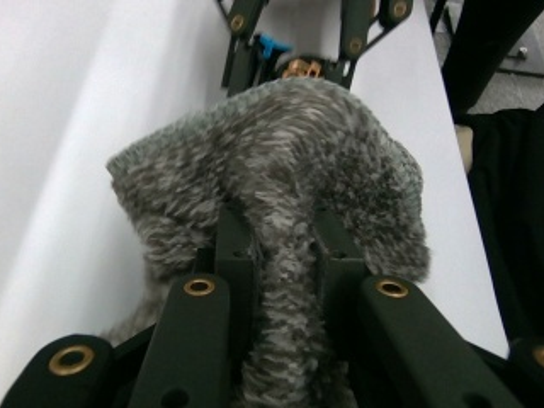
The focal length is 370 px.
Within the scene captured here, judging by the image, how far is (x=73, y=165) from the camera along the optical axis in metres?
0.191

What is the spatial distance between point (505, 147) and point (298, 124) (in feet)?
1.017

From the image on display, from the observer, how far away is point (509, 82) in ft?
3.784

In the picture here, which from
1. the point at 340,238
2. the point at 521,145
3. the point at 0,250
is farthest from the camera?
the point at 521,145

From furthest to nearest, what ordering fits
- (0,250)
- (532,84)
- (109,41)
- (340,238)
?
(532,84), (109,41), (0,250), (340,238)

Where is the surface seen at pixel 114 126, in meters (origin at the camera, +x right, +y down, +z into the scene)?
(-0.091, -0.045, 0.206)

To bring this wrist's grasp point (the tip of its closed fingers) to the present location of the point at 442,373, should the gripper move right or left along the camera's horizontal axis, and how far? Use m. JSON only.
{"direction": "right", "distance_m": 0.024}

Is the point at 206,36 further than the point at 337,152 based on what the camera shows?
Yes

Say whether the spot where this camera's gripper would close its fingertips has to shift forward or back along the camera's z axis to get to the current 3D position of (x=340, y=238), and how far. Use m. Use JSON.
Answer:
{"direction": "back", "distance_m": 0.027}

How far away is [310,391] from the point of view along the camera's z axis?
3.17 inches

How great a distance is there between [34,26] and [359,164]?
24.6 cm

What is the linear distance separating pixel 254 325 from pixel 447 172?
0.181m

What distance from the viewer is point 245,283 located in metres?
0.077

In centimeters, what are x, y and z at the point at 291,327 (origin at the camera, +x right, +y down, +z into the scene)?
(0.4, 2.6, 8.0)

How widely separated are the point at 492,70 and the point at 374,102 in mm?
291

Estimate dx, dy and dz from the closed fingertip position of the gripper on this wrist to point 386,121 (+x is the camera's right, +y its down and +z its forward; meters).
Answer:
(0.070, -0.058, 0.119)

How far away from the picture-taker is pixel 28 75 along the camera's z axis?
212 mm

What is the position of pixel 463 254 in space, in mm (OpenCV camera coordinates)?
(99, 26, 201)

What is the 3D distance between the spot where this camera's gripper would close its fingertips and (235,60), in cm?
9.4

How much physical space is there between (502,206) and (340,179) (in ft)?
0.820

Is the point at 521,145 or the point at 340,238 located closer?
the point at 340,238

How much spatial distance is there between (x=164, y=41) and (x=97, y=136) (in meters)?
0.083

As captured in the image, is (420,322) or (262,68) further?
(262,68)

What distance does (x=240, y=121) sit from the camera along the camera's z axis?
9.4cm

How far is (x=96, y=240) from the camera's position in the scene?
0.176 metres

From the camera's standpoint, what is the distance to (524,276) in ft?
0.864

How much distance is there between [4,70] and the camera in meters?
0.211
